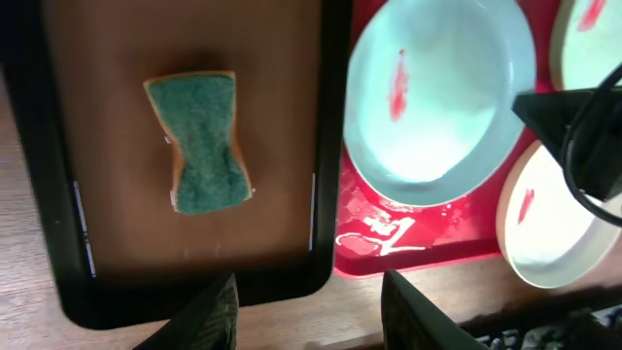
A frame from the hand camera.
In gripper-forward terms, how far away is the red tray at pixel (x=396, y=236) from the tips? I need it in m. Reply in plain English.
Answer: Around 0.186 m forward.
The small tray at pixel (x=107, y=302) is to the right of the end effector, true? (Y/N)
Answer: N
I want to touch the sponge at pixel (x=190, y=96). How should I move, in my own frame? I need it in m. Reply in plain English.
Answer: The sponge at pixel (x=190, y=96) is 0.074 m left, 0.031 m up and 0.124 m forward.
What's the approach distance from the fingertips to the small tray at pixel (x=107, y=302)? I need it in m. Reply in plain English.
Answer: 0.099 m forward.
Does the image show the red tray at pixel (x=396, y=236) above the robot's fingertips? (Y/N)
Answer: Y.
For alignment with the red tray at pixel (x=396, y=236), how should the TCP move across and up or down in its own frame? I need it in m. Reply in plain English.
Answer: In gripper coordinates, pointing the fingers straight at the red tray at pixel (x=396, y=236) calls for a shift of 0.084 m right and 0.121 m down.
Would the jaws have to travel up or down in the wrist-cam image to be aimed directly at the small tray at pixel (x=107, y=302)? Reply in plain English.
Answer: Direction: down.
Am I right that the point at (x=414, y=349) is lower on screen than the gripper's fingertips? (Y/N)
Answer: Y.
